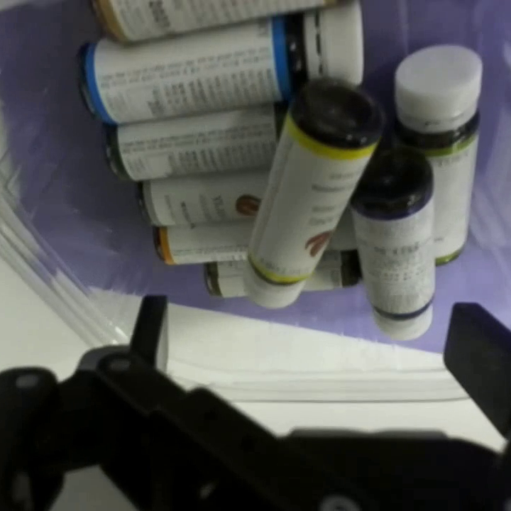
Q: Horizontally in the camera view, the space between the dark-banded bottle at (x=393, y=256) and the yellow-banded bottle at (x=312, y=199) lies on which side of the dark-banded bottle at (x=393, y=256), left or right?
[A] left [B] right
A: [A] left
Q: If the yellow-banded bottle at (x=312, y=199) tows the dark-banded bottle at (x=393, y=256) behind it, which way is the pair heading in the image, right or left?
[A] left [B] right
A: [A] left
